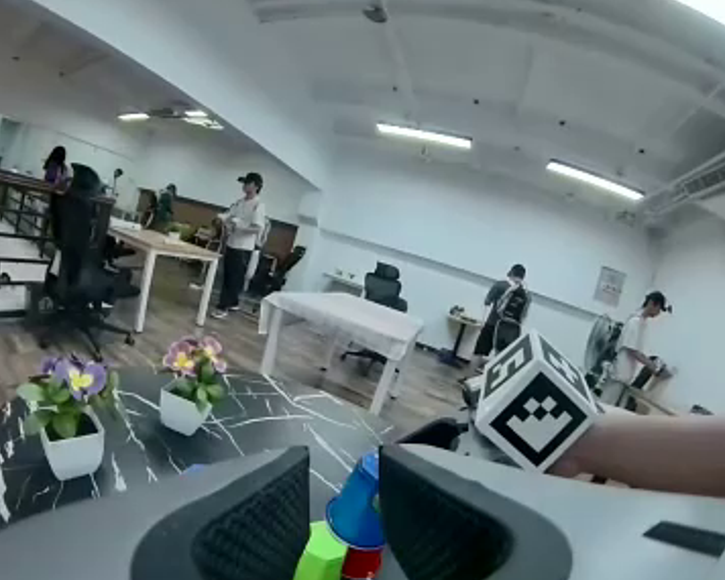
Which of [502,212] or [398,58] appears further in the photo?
[502,212]

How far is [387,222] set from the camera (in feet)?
15.982

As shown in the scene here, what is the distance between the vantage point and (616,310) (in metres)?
4.067

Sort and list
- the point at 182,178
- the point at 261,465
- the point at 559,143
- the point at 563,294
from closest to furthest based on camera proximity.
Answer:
the point at 261,465, the point at 559,143, the point at 563,294, the point at 182,178

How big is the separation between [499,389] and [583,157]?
4655mm

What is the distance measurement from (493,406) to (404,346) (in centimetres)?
133.8

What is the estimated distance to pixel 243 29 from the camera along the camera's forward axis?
2473 mm

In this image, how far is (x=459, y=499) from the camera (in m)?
0.063

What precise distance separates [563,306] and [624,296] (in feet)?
3.456

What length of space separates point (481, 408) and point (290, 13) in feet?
12.098

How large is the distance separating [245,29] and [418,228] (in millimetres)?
3496

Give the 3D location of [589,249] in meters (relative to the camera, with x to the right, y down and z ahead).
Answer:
(3.469, -0.637, 4.155)

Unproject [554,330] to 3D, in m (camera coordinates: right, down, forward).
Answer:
(2.945, 0.607, 4.311)

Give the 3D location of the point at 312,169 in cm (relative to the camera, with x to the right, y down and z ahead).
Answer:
(-77.2, -190.0, 465.6)

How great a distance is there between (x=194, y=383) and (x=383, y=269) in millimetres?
3127

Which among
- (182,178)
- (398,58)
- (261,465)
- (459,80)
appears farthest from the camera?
(182,178)

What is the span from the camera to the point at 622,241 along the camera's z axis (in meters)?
4.016

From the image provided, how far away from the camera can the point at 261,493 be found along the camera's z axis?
6.9 cm

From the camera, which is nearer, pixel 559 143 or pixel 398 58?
pixel 398 58

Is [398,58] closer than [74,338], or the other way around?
[74,338]

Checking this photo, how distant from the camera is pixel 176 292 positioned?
345.5 cm

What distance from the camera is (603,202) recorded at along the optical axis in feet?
13.195

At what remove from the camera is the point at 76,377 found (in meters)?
0.238
